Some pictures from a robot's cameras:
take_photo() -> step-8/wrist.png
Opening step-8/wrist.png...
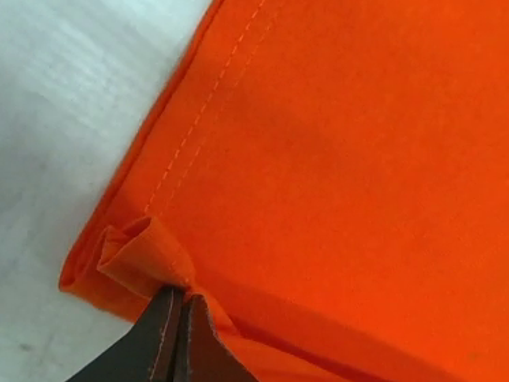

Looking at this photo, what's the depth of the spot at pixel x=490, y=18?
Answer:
20.7 cm
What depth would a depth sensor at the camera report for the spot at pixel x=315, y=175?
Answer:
19.2 cm
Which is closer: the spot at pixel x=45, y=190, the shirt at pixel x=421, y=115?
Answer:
the spot at pixel x=45, y=190
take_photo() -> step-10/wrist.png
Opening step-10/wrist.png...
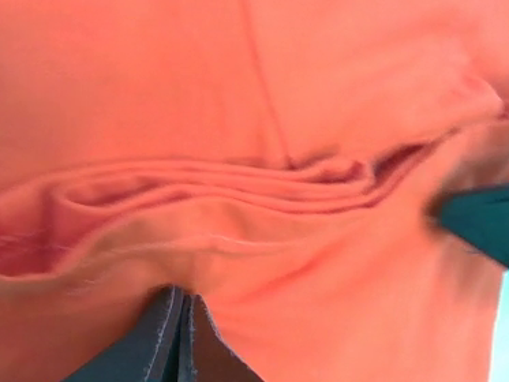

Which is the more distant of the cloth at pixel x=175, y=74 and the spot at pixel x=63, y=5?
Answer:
the cloth at pixel x=175, y=74
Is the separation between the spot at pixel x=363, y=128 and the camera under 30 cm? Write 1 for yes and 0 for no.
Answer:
1
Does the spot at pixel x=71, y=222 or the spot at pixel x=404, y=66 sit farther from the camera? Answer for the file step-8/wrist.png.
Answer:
the spot at pixel x=404, y=66
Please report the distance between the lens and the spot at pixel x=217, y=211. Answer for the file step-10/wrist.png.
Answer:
14.3 cm
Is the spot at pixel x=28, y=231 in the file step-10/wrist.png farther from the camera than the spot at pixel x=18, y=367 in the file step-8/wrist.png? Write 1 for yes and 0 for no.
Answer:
0
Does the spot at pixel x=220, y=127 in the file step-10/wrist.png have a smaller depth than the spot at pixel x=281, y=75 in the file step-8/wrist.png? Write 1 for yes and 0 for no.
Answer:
1
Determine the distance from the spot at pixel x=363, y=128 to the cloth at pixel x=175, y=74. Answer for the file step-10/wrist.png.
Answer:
7.1 cm
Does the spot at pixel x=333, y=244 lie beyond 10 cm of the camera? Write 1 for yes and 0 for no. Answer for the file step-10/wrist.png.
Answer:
1
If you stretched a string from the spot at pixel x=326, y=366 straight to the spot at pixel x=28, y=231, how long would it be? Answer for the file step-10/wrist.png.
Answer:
12.4 cm
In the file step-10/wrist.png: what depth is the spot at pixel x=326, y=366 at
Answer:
19.6 cm
